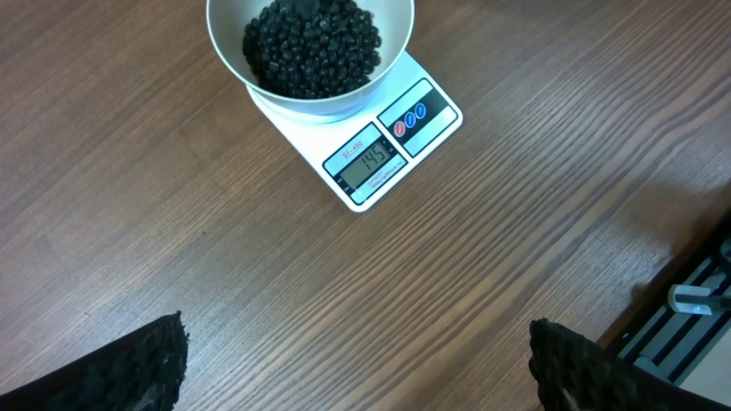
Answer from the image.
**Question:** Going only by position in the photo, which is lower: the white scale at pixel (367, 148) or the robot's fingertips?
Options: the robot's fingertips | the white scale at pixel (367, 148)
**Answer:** the robot's fingertips

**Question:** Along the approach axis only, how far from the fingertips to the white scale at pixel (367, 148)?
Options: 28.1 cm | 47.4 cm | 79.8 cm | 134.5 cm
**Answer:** 28.1 cm

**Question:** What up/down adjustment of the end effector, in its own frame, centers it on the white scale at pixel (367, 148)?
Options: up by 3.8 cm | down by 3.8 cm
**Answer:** down by 3.8 cm

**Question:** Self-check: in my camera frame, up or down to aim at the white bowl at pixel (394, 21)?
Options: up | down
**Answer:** up

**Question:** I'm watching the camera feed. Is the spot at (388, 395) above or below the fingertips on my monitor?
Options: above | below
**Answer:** below

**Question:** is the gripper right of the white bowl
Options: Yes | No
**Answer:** No

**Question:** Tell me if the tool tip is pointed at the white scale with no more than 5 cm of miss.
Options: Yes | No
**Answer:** Yes

